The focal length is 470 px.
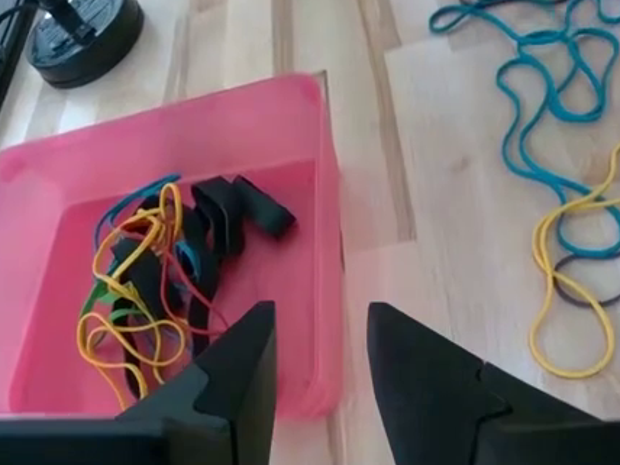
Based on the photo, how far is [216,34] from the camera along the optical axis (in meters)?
0.421

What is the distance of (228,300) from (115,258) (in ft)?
0.248

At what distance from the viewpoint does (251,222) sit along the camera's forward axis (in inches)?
12.06

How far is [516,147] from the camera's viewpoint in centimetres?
27.8

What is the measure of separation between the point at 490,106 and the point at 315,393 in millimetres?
207

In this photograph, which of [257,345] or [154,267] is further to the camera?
[154,267]

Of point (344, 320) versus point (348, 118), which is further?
point (348, 118)

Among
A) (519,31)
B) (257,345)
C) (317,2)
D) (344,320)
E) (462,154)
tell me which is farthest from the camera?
(317,2)

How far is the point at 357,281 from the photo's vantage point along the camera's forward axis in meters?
0.269

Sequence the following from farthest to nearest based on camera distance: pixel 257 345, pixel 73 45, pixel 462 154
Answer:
pixel 73 45 > pixel 462 154 > pixel 257 345

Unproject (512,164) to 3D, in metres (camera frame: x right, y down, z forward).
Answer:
(0.113, -0.038, 0.272)

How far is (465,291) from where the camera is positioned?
0.813 ft

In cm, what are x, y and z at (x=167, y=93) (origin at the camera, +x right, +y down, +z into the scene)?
(-12.5, -12.1, 40.4)

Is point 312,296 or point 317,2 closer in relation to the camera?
point 312,296

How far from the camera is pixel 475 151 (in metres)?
0.284

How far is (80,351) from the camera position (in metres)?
0.285

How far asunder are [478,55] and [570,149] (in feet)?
0.304

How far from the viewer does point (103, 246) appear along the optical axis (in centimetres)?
29.7

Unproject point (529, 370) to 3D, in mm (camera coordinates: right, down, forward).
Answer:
(101, 64, 222)

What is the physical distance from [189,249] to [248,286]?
4.3 cm

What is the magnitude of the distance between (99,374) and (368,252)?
18.8 centimetres

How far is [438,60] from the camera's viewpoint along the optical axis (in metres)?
0.326

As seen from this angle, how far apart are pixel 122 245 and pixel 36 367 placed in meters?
0.116
